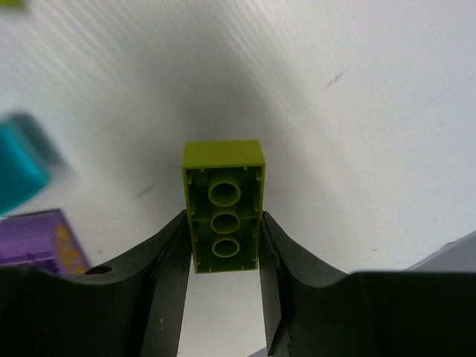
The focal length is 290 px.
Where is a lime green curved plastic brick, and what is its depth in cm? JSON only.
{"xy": [222, 171], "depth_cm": 11.8}
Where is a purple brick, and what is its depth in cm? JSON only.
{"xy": [40, 238], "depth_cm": 15.2}
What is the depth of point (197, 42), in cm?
13.0
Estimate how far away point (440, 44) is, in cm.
14.4
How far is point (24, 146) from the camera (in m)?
0.125
